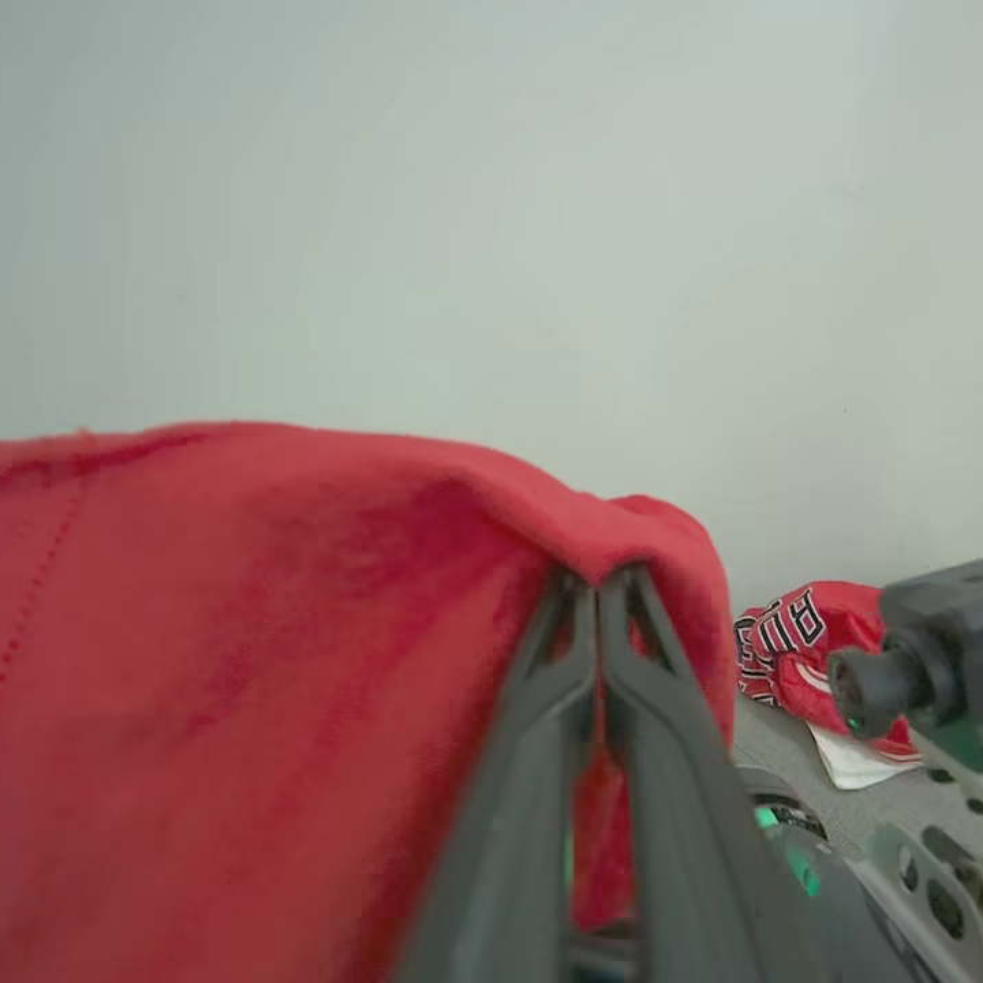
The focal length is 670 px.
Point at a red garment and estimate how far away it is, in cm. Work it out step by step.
Position in the image: (819, 619)
Edge pixels: (780, 707), (827, 582)
Apparent size = √((827 − 780)² + (707 − 582)²) = 134 px
Physical size ≈ 12.7 cm
Distance from the camera = focal length × physical size ÷ apparent size = 670 × 12.7 ÷ 134 = 63.5 cm
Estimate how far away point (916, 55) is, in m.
0.84
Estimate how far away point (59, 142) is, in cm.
43.4
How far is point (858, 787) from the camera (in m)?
0.54
